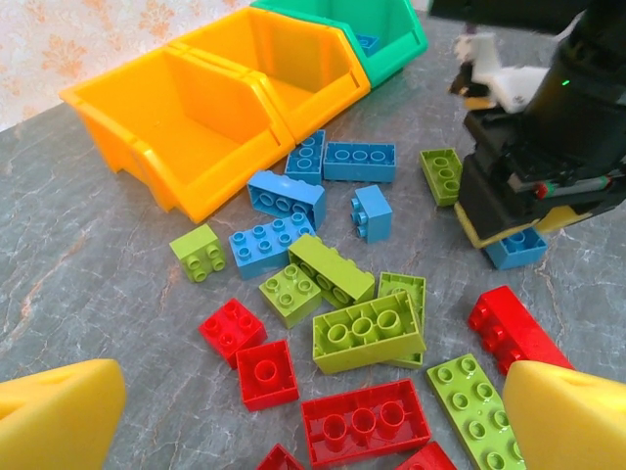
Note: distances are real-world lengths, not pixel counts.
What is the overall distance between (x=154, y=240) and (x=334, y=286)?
16.3cm

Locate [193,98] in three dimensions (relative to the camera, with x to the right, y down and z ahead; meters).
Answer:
(-0.123, -0.146, 0.408)

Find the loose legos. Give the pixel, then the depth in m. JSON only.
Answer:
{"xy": [367, 333], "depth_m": 0.225}

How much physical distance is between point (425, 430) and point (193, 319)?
0.553 ft

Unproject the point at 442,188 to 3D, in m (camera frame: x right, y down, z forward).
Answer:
(0.115, -0.041, 0.329)

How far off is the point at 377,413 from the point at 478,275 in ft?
0.432

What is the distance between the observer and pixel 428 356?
0.813 feet

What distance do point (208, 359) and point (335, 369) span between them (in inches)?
3.36

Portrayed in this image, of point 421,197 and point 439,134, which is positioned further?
point 439,134

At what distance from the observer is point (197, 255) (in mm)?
281

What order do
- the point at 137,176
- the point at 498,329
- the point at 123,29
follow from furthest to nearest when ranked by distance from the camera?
the point at 123,29 > the point at 137,176 > the point at 498,329

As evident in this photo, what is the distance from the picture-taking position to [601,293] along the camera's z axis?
268 mm

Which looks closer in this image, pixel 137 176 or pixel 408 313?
pixel 408 313

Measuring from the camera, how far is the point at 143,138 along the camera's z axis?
419mm

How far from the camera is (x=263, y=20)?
17.33 inches

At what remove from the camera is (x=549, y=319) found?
25.8cm

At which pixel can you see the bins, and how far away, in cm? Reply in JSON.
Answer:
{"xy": [197, 147], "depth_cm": 40.5}

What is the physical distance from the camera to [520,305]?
0.232 metres

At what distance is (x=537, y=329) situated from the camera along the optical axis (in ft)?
0.727
